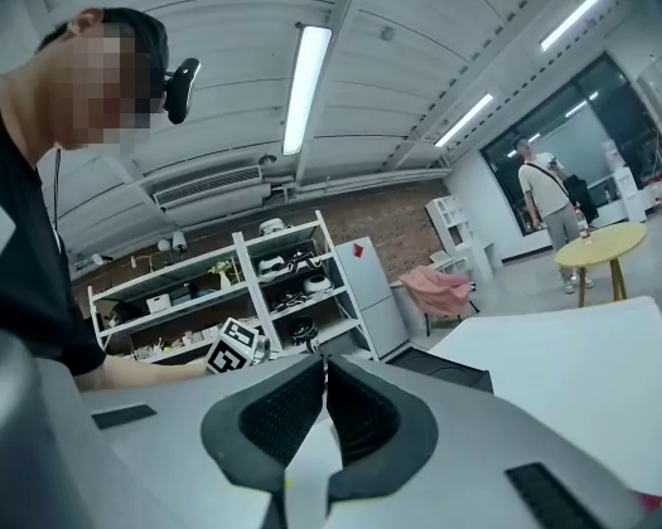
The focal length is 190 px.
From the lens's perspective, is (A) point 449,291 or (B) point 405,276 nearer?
(A) point 449,291

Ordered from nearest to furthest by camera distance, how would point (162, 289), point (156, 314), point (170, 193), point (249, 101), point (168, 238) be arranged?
point (249, 101)
point (156, 314)
point (170, 193)
point (162, 289)
point (168, 238)

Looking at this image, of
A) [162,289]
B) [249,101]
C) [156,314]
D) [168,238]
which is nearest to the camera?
[249,101]

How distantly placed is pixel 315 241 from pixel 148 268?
2.611 meters

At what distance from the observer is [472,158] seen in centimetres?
356.6

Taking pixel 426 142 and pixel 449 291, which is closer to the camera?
pixel 449 291

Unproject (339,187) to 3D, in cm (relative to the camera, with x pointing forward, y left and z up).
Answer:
(302.7, -15.0, 128.8)

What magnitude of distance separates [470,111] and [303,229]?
3.003m

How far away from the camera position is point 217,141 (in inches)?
66.11

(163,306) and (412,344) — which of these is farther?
(412,344)

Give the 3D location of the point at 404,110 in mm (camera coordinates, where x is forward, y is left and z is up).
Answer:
(2190, -1059, 2205)

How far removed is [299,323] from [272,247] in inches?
42.57

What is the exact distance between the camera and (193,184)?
1.813 metres

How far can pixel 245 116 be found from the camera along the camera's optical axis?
5.062ft

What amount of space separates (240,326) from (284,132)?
73.01 inches

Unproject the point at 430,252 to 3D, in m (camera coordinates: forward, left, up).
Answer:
(3.707, -2.068, 0.245)

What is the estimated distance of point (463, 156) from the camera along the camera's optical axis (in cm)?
372.5

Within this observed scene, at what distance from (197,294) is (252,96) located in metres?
2.113

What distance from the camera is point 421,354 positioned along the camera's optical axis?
438 millimetres

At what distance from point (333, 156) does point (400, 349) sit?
9.965ft

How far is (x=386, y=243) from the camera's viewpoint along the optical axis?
3.408 m

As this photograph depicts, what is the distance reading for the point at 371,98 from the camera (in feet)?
6.118

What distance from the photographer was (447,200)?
3792 millimetres
